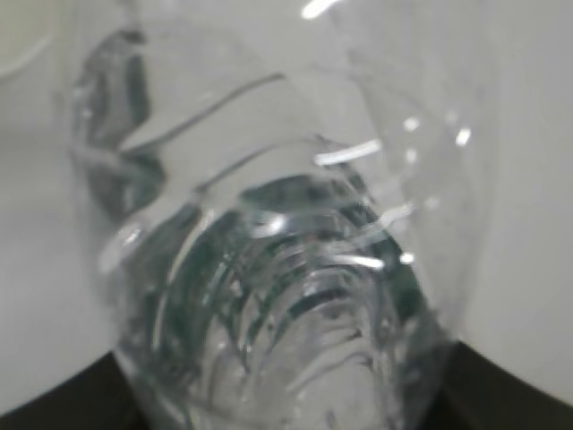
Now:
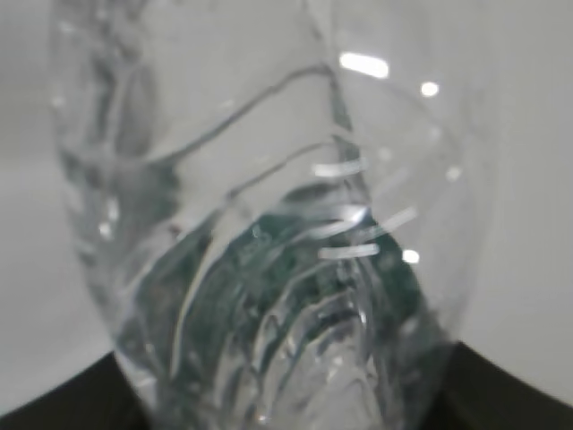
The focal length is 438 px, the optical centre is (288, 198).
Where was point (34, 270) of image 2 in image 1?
[112, 336]
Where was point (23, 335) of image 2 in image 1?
hidden
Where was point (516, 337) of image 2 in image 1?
out of view
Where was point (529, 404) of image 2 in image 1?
on the gripper
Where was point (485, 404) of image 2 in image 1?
on the gripper
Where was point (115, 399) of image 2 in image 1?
on the gripper
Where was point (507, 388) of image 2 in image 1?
on the gripper
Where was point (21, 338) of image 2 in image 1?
hidden
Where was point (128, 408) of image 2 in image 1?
on the gripper
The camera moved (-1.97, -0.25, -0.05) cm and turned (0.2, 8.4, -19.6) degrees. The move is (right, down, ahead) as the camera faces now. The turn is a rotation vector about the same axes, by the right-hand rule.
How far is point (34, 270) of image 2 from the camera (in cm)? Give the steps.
Same point in image 1: (112, 336)
Lens distortion: small
With the camera's turn undone = (112, 336) rotated by (-0.2, -8.4, 19.6) degrees = (-8, 265)
Parallax in x = -8 − 34 = -42 px
Pixels from centre = -8 − 288 = -296 px
Depth = (focal length × move right − pixels from centre × move ahead) / parallax = (438 × (-1.97) − (-296) × (-0.05)) / (-42) = (-862.86 − 14.8) / (-42) = -877.66 / (-42) = 20.9 cm
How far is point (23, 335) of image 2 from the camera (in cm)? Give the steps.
Same point in image 1: hidden, so can't triangulate
Estimated depth ≈ 20.5 cm
